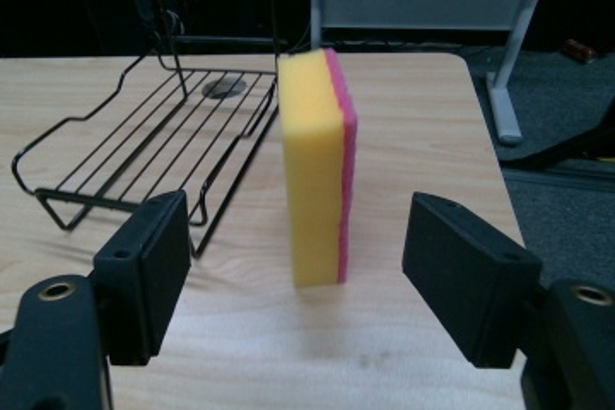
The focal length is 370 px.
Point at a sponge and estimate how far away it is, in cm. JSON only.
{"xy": [315, 99], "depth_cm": 15.3}
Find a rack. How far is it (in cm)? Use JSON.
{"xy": [178, 142], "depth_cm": 33.8}
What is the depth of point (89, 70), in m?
0.483
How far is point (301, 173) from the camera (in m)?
0.154
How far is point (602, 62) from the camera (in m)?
1.585
